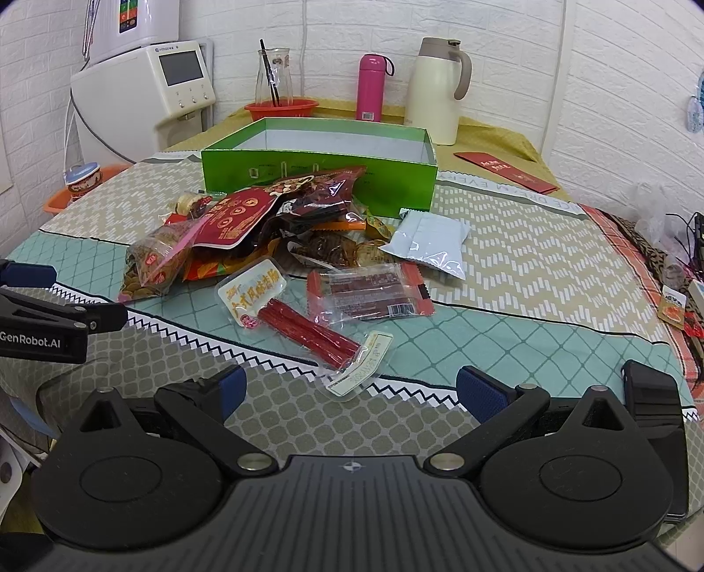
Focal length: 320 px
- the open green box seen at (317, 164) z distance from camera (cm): 33.7
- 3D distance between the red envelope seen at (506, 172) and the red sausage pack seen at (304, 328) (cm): 53.8
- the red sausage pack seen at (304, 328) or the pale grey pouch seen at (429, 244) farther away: pale grey pouch
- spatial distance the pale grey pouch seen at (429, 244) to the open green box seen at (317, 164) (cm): 15.2
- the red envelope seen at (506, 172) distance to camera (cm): 56.3
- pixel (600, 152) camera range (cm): 66.5
